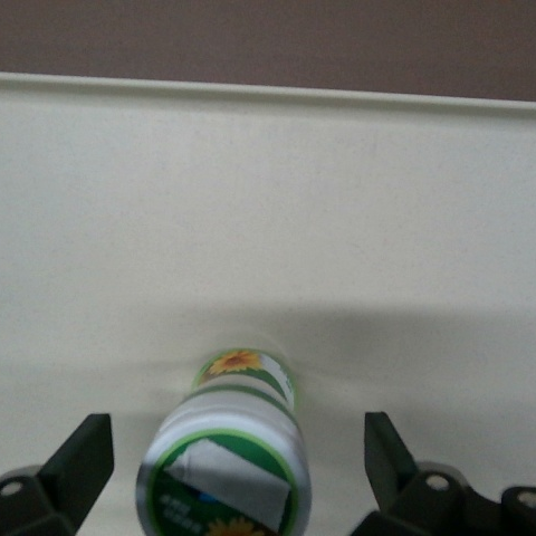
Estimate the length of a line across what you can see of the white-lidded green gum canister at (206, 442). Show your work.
Actual size ≈ 4.6 cm
Opposite edges: (152, 442), (302, 442)
Apparent size = 302 - 152 = 150 px
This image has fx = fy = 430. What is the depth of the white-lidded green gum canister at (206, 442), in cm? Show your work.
Distance = focal length · actual size / apparent size = 430 · 4.6 / 150 = 13.2 cm
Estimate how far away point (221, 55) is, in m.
0.203
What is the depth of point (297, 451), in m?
0.132
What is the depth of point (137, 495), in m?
0.131
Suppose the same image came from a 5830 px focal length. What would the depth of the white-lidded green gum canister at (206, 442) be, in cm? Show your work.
Distance = focal length · actual size / apparent size = 5830 · 4.6 / 150 = 178.8 cm
